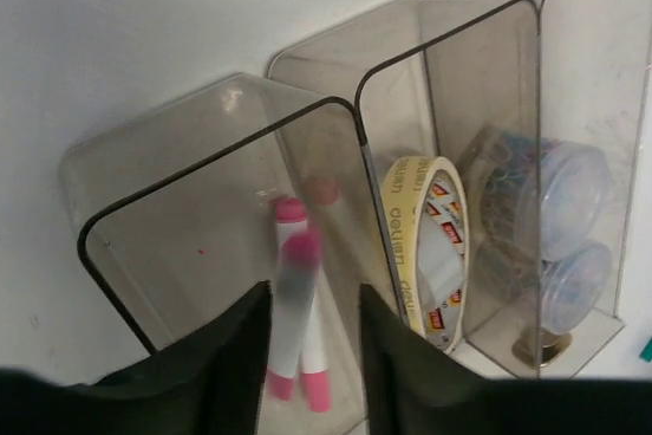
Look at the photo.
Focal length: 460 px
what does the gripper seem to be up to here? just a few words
picking up or putting away a marker
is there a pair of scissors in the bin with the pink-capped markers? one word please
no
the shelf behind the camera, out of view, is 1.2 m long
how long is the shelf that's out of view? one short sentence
the shelf is 1.2 m long.
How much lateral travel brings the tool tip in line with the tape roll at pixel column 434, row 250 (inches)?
right by 1.9 in
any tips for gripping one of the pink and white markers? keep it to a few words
grip it gently around the middle
